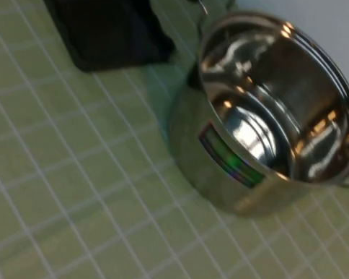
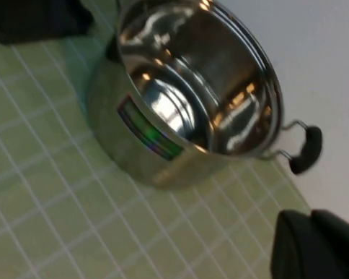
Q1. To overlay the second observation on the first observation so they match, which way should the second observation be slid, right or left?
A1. right

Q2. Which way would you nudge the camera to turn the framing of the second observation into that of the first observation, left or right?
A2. left

